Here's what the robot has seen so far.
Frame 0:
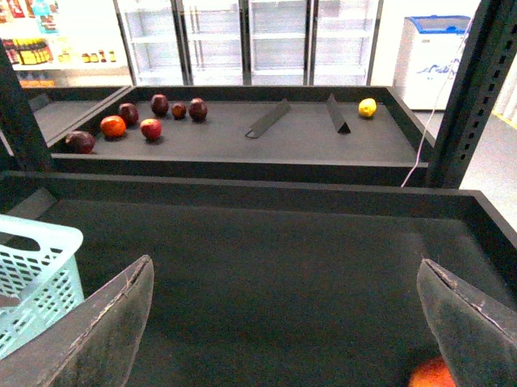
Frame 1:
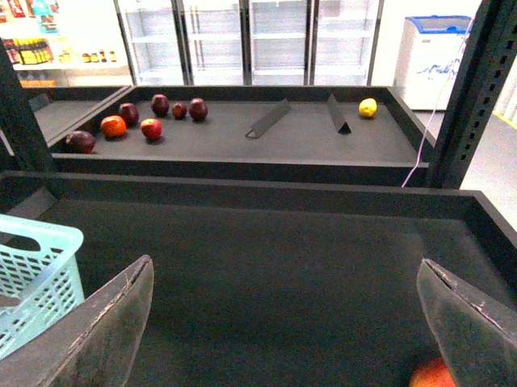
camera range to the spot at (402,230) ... 72.4 cm.
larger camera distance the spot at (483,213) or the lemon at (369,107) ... The lemon at (369,107).
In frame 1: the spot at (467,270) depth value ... 62.1 cm.
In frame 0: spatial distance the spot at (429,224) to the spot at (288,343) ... 44.9 cm.
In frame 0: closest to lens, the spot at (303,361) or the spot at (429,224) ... The spot at (303,361).
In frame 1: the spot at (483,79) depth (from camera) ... 60.6 cm.
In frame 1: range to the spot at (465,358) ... 8.1 cm.
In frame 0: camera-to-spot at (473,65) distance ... 61.9 cm.
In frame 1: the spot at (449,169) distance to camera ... 72.3 cm.
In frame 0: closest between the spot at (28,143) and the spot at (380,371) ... The spot at (380,371).
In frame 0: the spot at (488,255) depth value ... 64.6 cm.
